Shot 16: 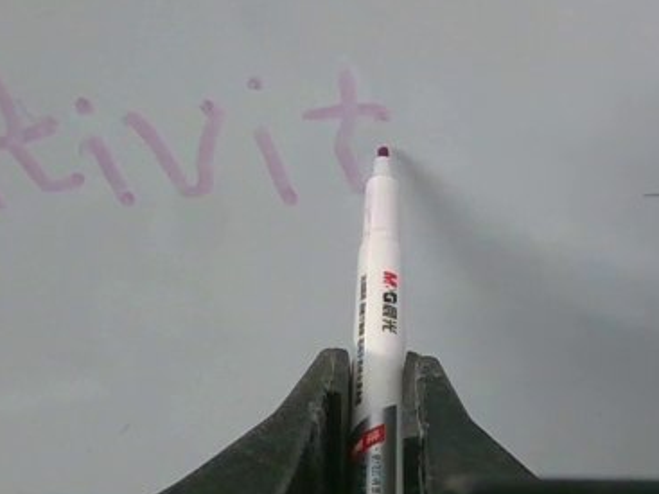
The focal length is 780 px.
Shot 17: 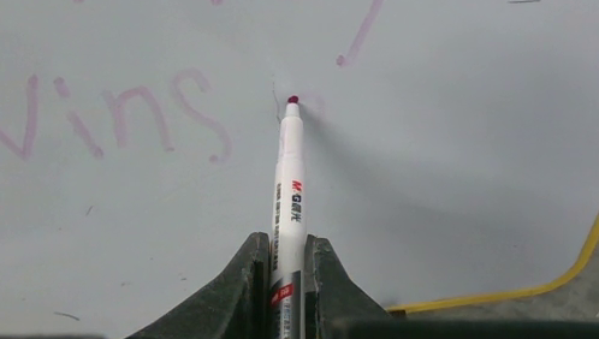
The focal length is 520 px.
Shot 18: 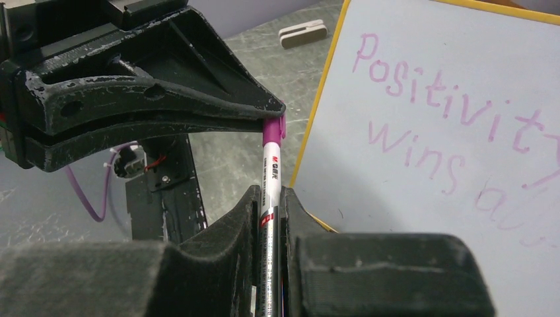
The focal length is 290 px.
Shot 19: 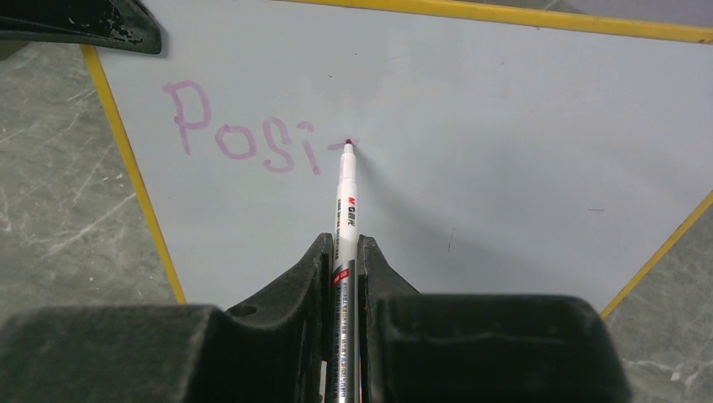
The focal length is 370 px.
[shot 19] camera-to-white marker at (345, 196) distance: 0.16 metres.
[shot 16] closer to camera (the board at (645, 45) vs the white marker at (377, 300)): The white marker.
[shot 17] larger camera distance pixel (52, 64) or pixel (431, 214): Pixel (431, 214).
